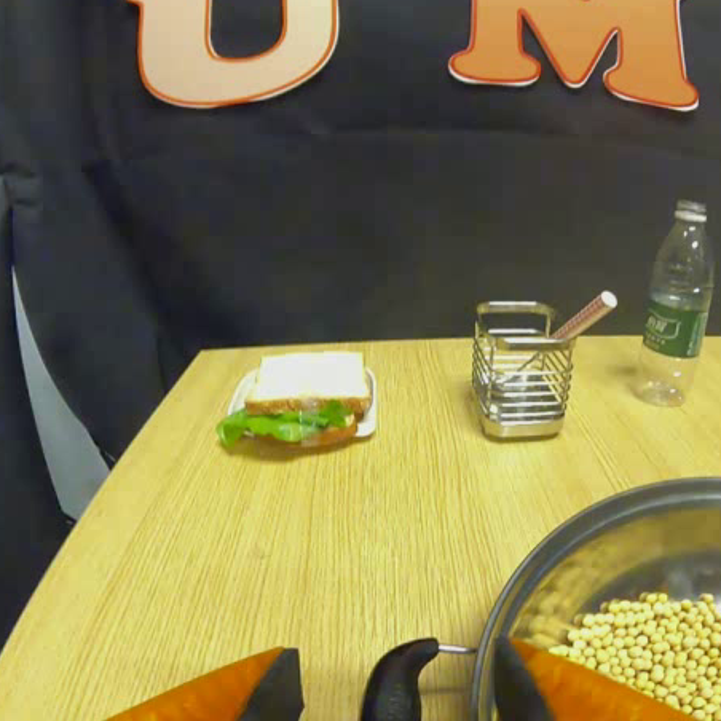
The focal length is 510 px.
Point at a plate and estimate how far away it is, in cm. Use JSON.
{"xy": [369, 420], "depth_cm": 46.7}
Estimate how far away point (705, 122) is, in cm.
52.8
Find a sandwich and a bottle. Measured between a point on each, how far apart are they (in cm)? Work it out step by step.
Sandwich: pixel (305, 407), depth: about 42.7 cm
Bottle: pixel (681, 276), depth: about 41.9 cm
Gap in the image plane: about 38.2 cm
Depth gap = 42.7 - 41.9 = 0.8 cm
Distance = sqrt(gap in the image plane^2 + depth gap^2) = sqrt(38.2^2 + 0.8^2) = 38.2 cm
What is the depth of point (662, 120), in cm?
54.3
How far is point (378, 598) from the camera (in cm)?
29.6
